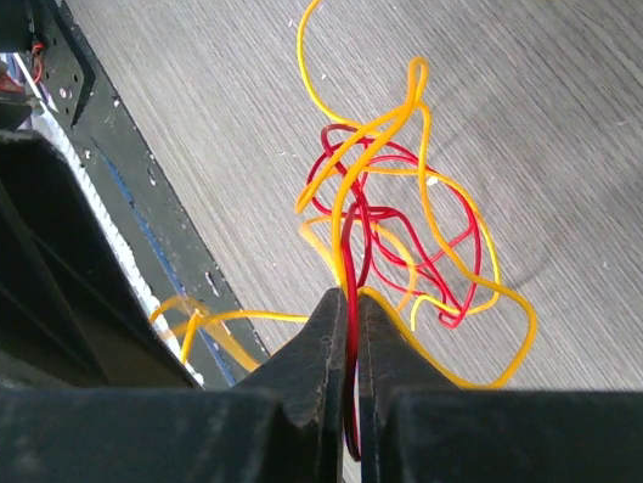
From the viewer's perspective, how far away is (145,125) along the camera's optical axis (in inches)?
16.06

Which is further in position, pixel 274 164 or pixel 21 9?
pixel 21 9

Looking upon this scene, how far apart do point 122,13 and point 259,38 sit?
15.2 centimetres

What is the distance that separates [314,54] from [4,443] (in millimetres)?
260

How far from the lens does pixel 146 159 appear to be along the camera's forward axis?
0.421 m

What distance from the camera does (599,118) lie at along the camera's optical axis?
0.182 meters

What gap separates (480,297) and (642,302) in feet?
0.225

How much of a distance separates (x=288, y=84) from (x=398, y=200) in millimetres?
91

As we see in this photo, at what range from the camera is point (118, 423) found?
3.4cm

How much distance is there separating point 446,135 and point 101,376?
174 millimetres

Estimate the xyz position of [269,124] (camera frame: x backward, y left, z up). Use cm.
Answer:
(-30.8, 3.0, 6.8)

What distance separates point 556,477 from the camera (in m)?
0.030

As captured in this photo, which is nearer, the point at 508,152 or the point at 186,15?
the point at 508,152

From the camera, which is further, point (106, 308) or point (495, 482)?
point (106, 308)

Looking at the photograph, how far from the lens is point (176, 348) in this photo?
46.3cm

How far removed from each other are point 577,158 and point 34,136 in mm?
175

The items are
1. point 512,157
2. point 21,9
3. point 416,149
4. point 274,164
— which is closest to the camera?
point 512,157

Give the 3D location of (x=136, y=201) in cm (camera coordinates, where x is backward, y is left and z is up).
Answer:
(-45.0, 15.2, 3.3)

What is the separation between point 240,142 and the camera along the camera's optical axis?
33.2 centimetres

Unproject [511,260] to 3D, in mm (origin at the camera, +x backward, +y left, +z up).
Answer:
(-222, -82, -8)

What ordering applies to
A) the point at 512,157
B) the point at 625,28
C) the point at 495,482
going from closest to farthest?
the point at 495,482 < the point at 625,28 < the point at 512,157

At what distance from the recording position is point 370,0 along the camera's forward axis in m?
0.237

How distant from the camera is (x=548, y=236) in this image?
0.206 meters
